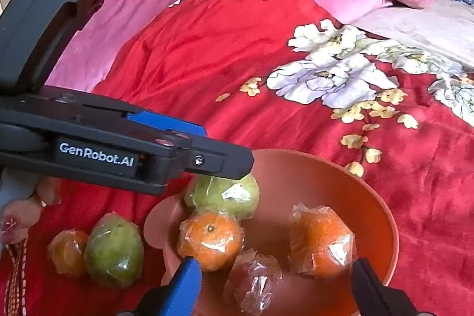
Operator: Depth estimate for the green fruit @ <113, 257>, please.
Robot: 16.5 cm
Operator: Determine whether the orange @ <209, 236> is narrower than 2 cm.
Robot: no
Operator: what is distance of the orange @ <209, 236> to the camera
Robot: 16.4 cm
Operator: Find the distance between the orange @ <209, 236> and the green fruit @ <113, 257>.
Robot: 7.0 cm
